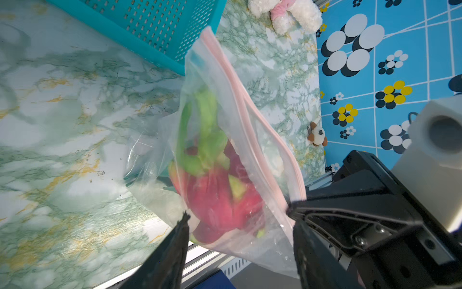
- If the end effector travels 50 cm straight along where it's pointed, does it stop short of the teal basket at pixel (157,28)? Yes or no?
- No
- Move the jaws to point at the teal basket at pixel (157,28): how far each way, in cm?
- 15.6 cm left, then 12.1 cm up
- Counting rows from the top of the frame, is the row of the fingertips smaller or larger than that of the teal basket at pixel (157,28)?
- Larger
